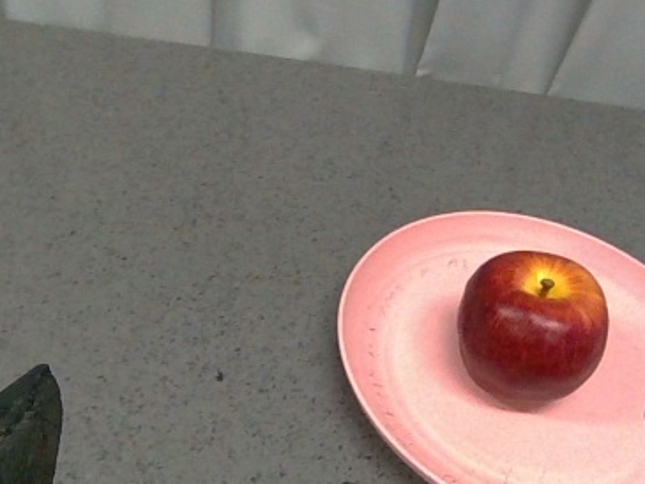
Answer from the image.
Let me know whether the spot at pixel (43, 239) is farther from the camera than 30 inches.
No.

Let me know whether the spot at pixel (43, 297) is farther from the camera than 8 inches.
Yes.

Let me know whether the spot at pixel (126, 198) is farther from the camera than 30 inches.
No.

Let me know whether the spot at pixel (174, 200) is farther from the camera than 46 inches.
No.

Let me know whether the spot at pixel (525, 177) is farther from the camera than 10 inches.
Yes.

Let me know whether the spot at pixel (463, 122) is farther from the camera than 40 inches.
No.

